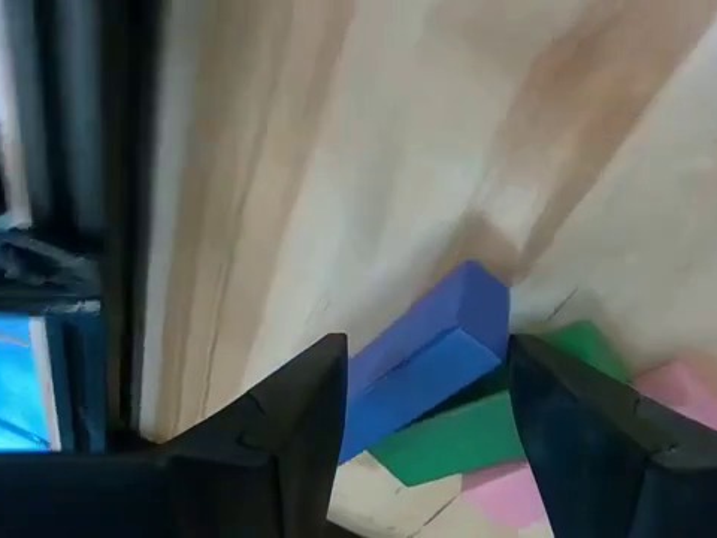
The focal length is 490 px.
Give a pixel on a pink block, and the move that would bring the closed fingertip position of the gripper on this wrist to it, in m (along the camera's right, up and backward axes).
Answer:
(686, 396), offset (0.061, -0.011, -0.002)

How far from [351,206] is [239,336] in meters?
0.071

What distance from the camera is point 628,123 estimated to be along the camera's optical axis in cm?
9.3

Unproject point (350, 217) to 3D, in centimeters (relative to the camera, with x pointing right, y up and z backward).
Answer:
(-0.2, 1.3, -12.6)

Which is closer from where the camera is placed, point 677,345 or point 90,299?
point 677,345

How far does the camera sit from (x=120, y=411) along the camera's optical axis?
201 mm

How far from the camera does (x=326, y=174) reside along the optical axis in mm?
121

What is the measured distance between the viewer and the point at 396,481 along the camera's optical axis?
0.193 metres

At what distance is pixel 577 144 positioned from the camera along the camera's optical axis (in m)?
0.098

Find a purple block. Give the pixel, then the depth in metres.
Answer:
[423, 366], 0.102 metres

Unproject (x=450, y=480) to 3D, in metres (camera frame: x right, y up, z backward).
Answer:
(0.035, -0.081, -0.182)

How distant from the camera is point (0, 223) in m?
0.136

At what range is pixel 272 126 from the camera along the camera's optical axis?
0.388 feet

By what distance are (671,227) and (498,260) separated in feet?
0.128

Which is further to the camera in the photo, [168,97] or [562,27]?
[168,97]

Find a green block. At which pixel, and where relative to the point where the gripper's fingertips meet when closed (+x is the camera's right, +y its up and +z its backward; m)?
[462, 438], offset (0.009, -0.023, -0.013)

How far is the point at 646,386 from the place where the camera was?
4.55 inches

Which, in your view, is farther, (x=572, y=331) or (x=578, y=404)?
(x=572, y=331)

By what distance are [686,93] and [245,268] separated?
11.8 centimetres

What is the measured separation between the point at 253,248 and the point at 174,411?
0.105 metres
